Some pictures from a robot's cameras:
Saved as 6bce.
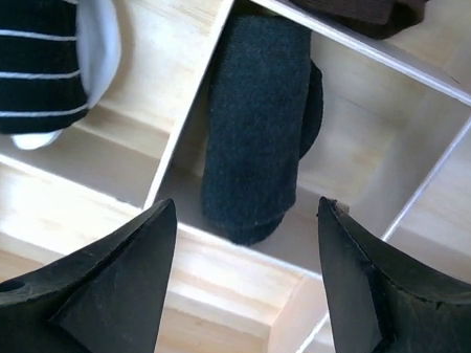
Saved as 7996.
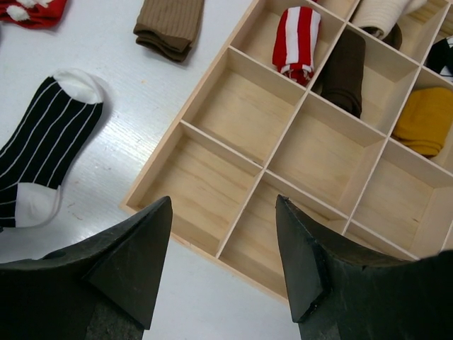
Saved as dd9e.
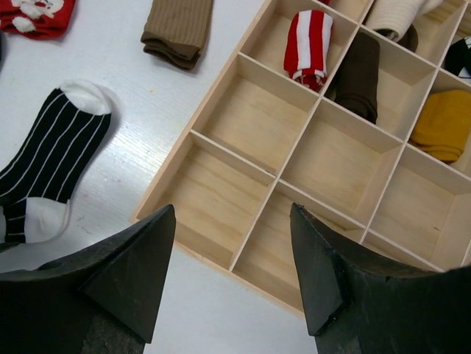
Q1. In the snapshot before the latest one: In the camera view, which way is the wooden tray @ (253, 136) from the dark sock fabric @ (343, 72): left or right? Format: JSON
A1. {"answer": "left"}

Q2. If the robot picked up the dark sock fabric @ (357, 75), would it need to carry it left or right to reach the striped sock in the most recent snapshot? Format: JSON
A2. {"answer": "left"}

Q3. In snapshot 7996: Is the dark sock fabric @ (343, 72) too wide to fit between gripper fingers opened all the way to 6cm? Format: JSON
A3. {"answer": false}

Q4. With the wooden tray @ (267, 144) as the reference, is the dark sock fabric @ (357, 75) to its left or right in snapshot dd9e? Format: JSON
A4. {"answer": "right"}

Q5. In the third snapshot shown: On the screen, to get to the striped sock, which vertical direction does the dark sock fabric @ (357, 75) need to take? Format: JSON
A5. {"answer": "down"}

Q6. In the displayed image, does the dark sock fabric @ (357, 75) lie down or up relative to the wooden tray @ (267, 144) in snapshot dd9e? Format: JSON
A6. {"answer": "up"}

